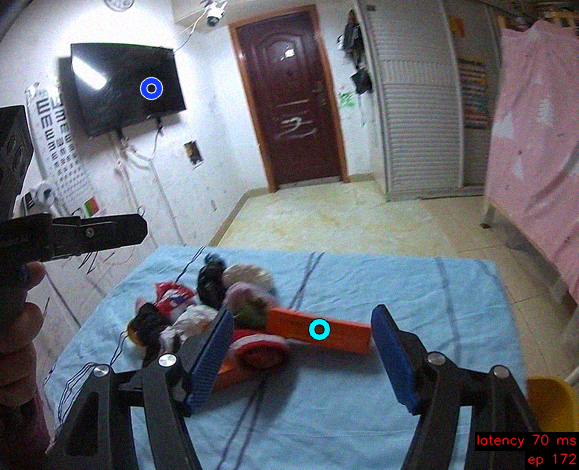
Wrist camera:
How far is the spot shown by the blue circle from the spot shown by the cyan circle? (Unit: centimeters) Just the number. 163.6
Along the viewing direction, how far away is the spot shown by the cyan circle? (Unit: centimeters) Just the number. 19.0
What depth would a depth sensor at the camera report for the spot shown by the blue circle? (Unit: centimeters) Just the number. 113.6
